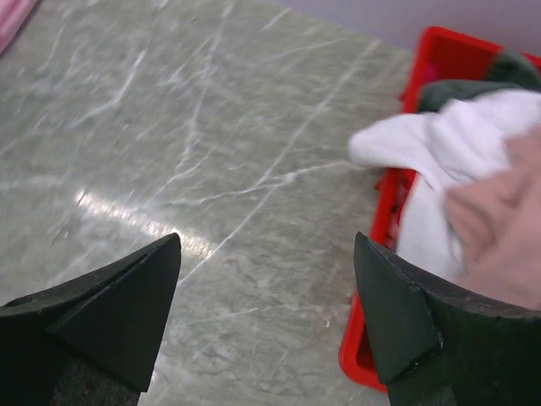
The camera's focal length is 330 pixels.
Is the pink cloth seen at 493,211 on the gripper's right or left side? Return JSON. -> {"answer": "right"}
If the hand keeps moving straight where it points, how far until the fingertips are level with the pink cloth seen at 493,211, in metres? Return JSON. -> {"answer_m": 0.081}
